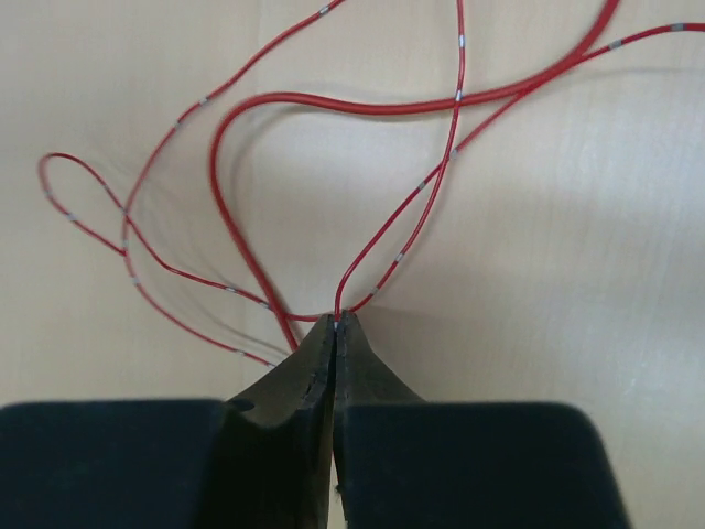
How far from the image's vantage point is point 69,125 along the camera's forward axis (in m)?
0.180

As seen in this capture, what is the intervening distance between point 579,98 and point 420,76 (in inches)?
1.91

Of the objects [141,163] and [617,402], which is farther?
[141,163]

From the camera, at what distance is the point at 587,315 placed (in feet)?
0.454

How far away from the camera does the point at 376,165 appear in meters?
0.148

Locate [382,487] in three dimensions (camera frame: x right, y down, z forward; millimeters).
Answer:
(2, 15, 30)

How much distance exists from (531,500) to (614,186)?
4.98 inches

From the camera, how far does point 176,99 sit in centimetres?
16.4

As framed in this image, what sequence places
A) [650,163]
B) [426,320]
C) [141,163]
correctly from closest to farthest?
[650,163]
[426,320]
[141,163]

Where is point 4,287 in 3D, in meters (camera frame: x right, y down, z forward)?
(-0.169, 0.009, 0.208)

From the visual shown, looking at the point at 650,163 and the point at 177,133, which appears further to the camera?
the point at 177,133

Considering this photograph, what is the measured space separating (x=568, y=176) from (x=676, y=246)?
37 millimetres

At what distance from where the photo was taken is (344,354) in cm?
10.4

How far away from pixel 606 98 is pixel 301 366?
0.115m

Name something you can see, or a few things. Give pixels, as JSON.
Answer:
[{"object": "hair-thin red striped wire", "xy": [421, 186]}, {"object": "thicker red cable", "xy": [332, 105]}]

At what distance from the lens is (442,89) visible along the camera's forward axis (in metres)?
0.138

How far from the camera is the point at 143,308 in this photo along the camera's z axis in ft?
0.613

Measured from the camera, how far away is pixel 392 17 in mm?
138
